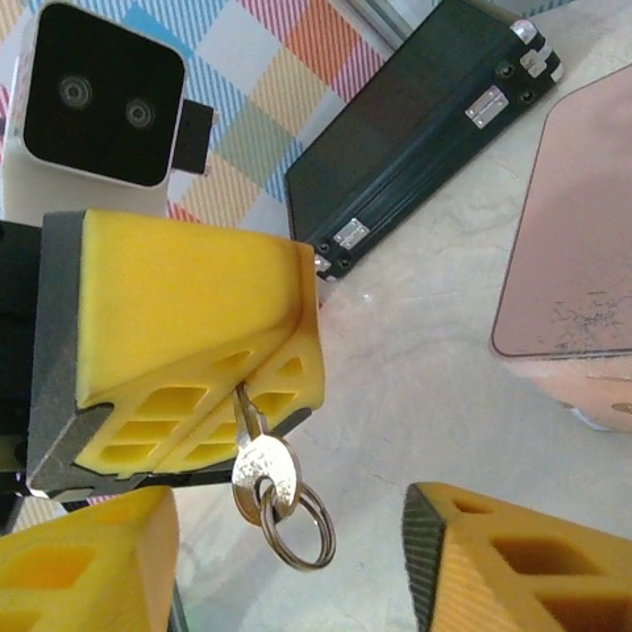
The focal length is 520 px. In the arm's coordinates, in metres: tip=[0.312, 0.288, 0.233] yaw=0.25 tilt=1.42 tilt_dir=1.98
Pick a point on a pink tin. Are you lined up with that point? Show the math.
Pink tin: pixel (605, 224)
Where the gripper would land, going straight down: (290, 512)
Gap right in the picture: about 0.077 m
Gap up in the picture: about 0.161 m
Picture right, in the arm's axes = (cos(yaw), sin(yaw)) = (cos(0.25), sin(0.25)) = (0.969, 0.247)
Picture up, in the arm's axes = (-sin(yaw), cos(yaw)) = (-0.247, 0.969)
Move = gap right * picture right + gap up * picture up = 0.077 * (0.969, 0.247) + 0.161 * (-0.247, 0.969) = (0.035, 0.175) m
Goal = tip + move = (0.312, 0.288) + (0.035, 0.175) = (0.347, 0.463) m
Length of the move = sqrt(0.035^2 + 0.175^2) = 0.178 m
Lined up (within 0.02 m)? 0.178 >= 0.02, so no
